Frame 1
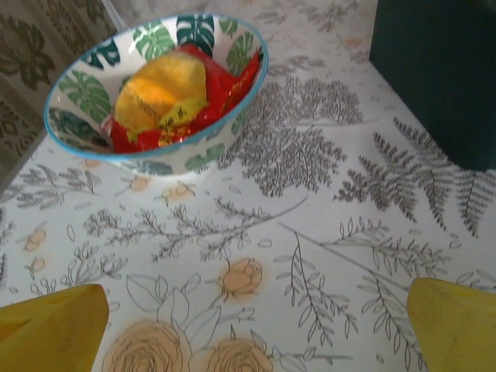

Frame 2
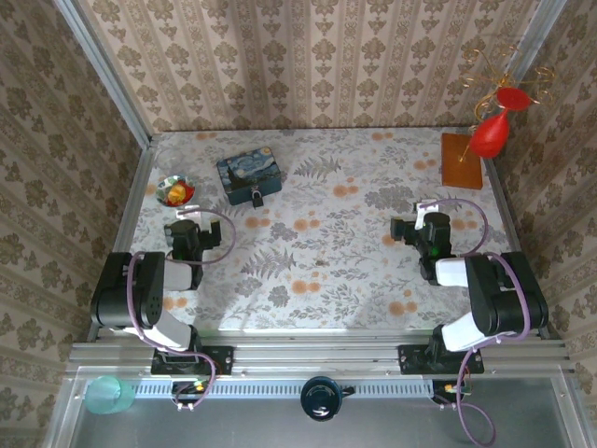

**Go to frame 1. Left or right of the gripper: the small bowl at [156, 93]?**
left

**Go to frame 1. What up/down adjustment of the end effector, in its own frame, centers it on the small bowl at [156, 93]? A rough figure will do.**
up: 4 centimetres

